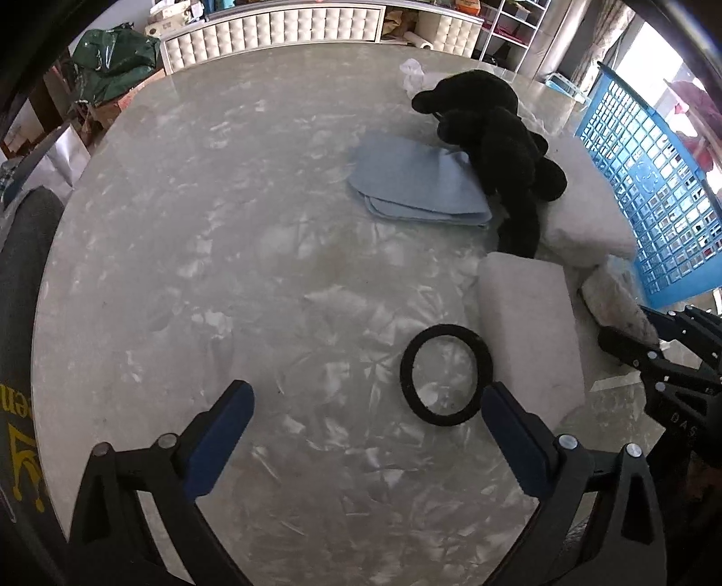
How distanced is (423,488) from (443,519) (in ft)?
0.075

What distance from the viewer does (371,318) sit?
13.2 centimetres

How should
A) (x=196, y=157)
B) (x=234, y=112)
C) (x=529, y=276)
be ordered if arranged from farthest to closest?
(x=234, y=112) → (x=196, y=157) → (x=529, y=276)

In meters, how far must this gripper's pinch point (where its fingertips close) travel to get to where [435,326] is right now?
0.042

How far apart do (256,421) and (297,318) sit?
53mm

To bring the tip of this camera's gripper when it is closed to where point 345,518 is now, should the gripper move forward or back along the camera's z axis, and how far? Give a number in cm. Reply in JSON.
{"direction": "back", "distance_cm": 3.3}

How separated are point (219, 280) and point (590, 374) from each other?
0.756ft

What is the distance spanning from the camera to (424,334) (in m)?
0.129

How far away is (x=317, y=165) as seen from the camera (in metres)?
0.164

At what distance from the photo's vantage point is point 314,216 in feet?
0.490

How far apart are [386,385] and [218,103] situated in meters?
0.285

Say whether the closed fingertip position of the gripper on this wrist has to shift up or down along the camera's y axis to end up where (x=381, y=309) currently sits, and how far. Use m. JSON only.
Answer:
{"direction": "up", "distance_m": 0.031}

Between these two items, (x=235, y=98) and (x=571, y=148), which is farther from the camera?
(x=235, y=98)

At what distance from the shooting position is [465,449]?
0.114 metres

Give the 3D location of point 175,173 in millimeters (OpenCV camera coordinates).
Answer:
(-141, -96, 154)

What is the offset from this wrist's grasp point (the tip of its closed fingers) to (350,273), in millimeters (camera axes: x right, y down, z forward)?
(-7, -49, 9)

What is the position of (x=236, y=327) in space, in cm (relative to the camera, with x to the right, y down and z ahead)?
(-6.2, 1.2, 12.3)

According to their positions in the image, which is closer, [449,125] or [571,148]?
[449,125]

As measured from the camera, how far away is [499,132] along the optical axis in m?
0.131

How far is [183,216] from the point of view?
141mm

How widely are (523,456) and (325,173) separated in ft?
0.586

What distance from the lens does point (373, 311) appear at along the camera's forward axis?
134 millimetres

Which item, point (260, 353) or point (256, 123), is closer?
point (260, 353)

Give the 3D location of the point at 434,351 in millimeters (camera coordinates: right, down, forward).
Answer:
(34, 24, 130)

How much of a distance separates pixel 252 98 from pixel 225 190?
12.9cm

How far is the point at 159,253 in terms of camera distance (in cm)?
13.1

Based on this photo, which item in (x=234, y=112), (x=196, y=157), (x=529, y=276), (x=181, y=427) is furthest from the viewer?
(x=234, y=112)
